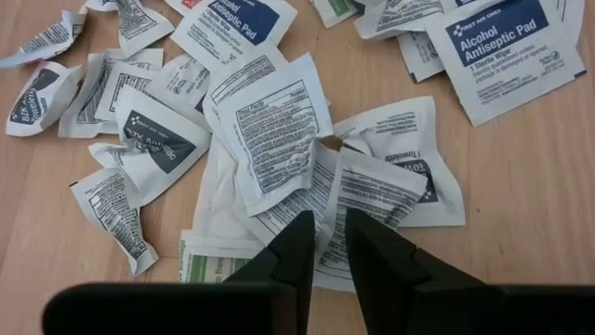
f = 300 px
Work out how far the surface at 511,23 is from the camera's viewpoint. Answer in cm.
12.4 cm
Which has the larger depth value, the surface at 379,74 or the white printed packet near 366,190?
the surface at 379,74
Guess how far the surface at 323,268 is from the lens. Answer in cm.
12.4 cm
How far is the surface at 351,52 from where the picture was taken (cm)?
14.6 cm
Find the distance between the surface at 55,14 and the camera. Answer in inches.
7.7 in
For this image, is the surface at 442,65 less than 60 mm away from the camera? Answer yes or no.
no
